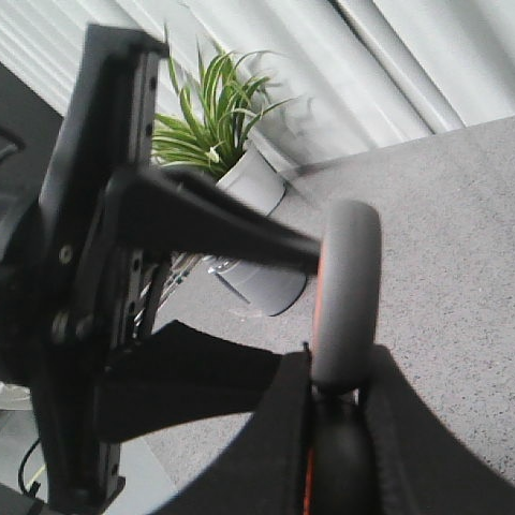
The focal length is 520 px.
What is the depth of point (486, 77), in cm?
71.0
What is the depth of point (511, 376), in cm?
42.3
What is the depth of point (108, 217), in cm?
16.6
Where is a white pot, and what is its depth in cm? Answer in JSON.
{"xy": [250, 181], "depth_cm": 111.1}
